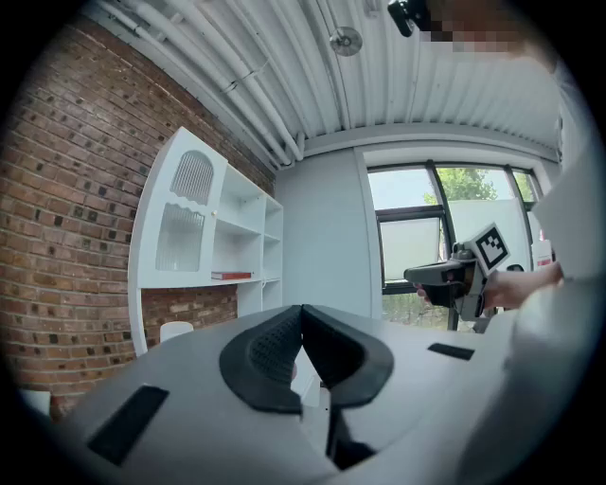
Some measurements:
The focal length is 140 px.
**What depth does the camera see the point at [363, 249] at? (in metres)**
1.283 m

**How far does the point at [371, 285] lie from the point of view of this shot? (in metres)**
1.198 m

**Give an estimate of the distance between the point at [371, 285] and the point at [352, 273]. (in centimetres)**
20.9 cm

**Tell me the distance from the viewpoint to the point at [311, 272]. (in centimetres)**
140.6 cm

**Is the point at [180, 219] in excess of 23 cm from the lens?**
Yes

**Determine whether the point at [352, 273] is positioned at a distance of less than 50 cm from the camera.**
No

